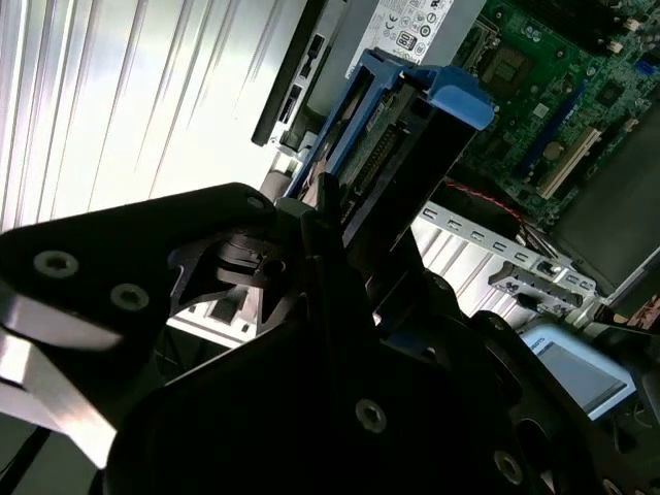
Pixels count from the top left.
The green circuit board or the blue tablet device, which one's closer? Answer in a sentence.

Between the blue tablet device and the green circuit board, the one closer to the camera is the green circuit board.

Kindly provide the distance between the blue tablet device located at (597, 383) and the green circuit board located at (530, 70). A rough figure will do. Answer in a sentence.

A string stretched from the blue tablet device located at (597, 383) to the green circuit board located at (530, 70) would measure 0.48m.

